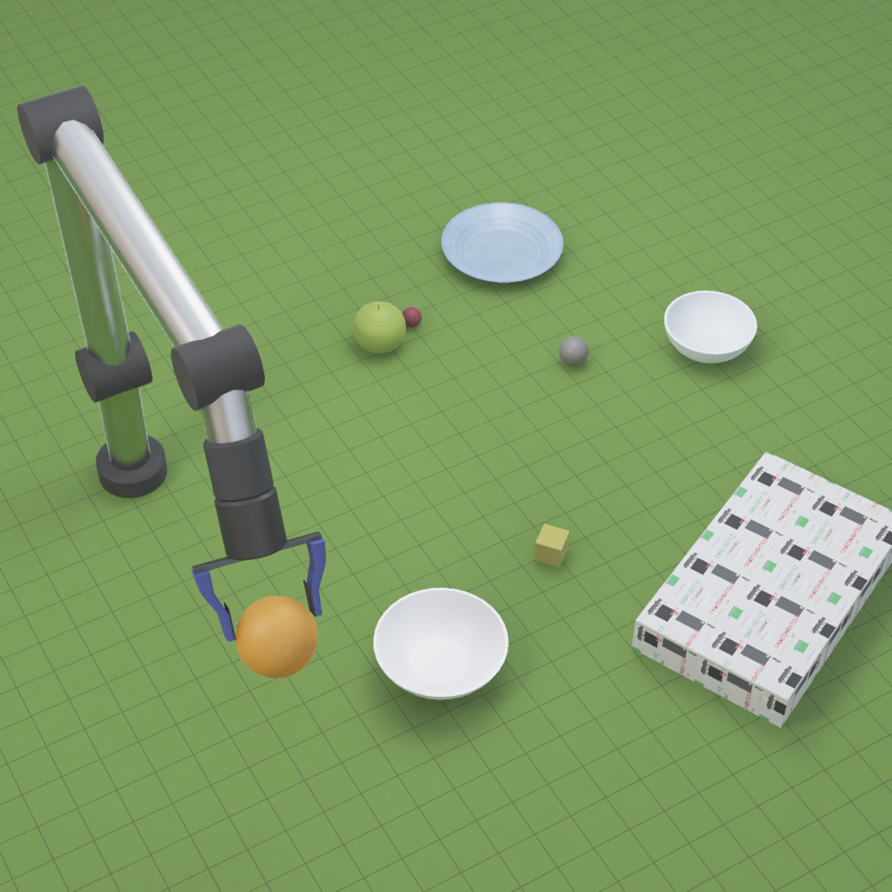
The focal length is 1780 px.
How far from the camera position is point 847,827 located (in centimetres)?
191.3

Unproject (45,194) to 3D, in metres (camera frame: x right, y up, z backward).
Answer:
(-0.591, 0.370, -2.628)

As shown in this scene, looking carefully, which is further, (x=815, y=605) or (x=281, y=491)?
(x=281, y=491)

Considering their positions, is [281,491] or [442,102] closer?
[281,491]

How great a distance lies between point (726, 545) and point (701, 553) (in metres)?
0.03

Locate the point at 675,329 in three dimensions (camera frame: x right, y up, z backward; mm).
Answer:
(311, 158, -2417)

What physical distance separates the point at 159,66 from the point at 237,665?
3.908 feet

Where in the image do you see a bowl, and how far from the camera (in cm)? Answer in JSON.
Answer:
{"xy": [441, 643], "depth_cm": 207.1}

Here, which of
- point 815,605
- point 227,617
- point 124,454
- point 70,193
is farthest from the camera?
point 124,454

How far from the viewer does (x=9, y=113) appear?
2.76 metres

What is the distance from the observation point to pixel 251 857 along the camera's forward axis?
6.181 feet

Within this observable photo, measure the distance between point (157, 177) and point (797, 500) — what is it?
1095 millimetres

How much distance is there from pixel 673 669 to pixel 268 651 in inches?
20.30

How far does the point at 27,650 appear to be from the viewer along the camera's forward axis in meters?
2.06

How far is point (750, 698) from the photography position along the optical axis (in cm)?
199.7

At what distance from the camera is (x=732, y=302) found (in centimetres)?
241.9

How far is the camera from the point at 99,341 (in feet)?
6.75

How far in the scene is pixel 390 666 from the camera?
2.03m
